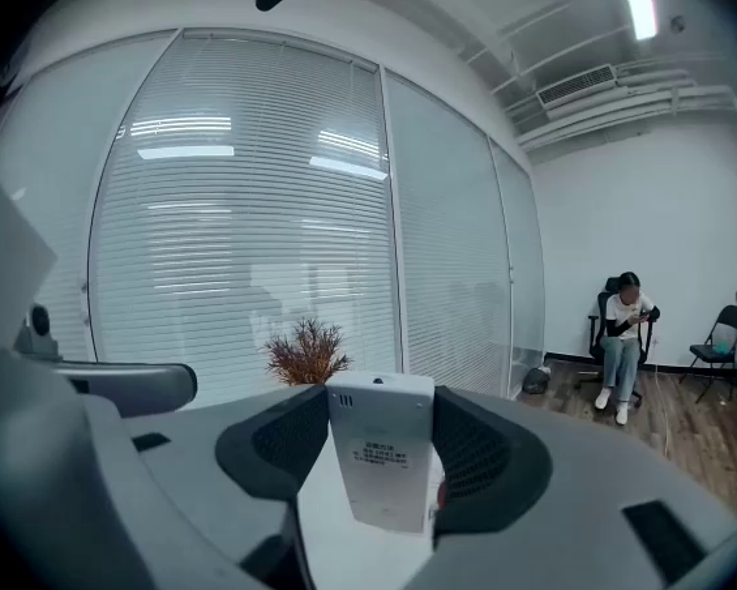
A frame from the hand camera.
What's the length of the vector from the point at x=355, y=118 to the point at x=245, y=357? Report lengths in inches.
39.6
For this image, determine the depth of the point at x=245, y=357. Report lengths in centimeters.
52.7
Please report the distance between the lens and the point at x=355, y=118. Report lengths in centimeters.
67.9
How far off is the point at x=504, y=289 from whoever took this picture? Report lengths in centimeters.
120.0
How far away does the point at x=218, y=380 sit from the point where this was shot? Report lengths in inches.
19.1
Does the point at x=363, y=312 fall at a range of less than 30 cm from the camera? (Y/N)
N
